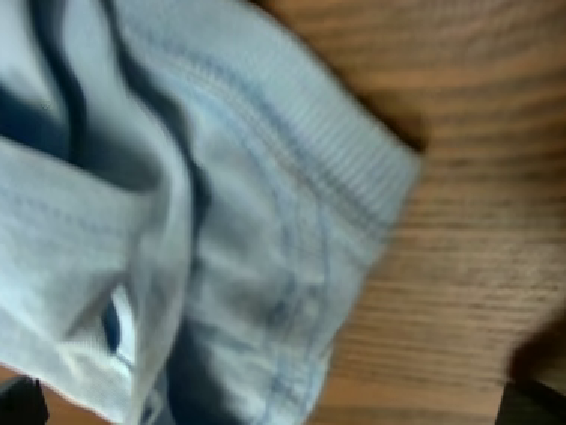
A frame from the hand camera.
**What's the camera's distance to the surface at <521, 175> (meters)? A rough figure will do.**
0.08 m

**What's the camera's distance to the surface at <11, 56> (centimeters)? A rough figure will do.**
10 cm

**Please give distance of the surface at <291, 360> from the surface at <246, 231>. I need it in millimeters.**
37 mm

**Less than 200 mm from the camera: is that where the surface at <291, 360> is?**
yep

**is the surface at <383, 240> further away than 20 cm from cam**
nope

